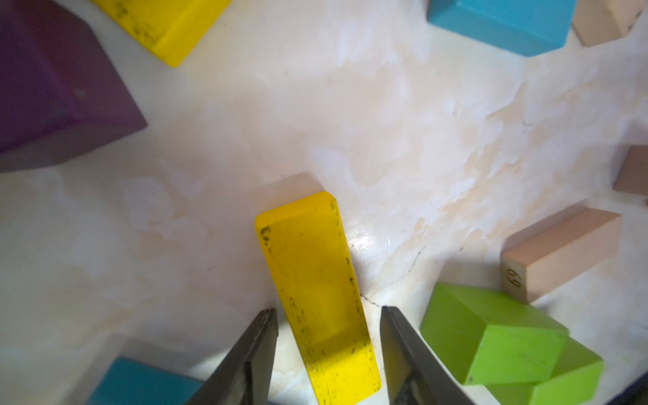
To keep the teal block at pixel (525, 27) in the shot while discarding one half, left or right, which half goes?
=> left
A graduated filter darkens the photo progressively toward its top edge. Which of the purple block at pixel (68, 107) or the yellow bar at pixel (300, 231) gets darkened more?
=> the purple block
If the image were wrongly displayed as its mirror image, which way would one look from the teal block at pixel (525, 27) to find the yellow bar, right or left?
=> right
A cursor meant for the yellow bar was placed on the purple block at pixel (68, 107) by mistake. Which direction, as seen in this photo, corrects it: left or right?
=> right
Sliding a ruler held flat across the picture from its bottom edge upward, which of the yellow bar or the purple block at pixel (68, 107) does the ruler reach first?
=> the yellow bar
